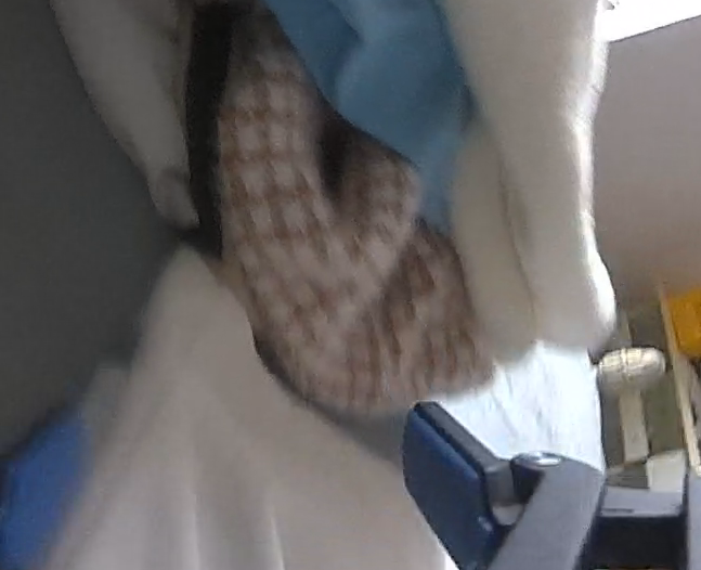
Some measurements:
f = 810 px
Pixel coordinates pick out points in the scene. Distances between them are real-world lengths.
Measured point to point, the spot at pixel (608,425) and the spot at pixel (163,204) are 185 centimetres apart.
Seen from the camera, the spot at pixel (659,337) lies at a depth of 204 centimetres.
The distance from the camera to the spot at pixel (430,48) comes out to 29 centimetres.
